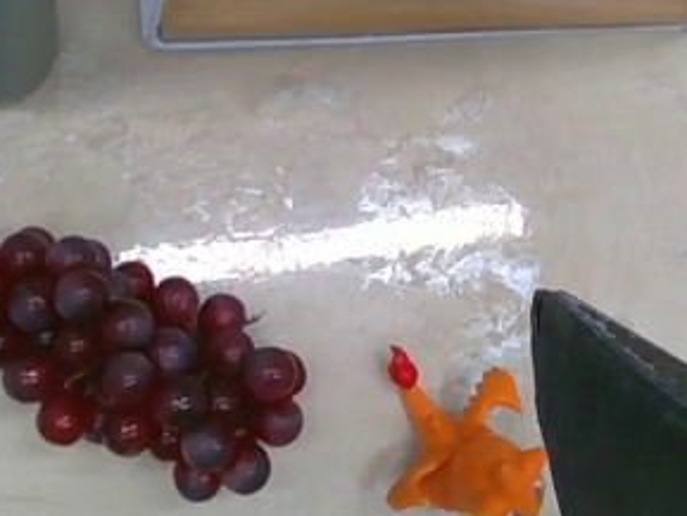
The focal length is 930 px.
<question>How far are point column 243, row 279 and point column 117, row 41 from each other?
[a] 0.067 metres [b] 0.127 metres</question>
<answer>[b] 0.127 metres</answer>
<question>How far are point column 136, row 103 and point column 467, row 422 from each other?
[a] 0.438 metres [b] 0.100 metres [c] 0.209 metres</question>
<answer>[c] 0.209 metres</answer>
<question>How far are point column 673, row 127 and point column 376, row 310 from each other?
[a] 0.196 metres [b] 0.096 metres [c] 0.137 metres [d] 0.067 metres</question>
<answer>[a] 0.196 metres</answer>
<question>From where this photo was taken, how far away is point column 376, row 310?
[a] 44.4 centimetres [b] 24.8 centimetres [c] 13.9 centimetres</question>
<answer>[a] 44.4 centimetres</answer>
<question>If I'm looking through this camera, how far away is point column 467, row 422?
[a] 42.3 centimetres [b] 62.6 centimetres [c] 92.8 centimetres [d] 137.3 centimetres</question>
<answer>[a] 42.3 centimetres</answer>
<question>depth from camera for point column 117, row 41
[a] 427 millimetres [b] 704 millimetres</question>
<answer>[a] 427 millimetres</answer>
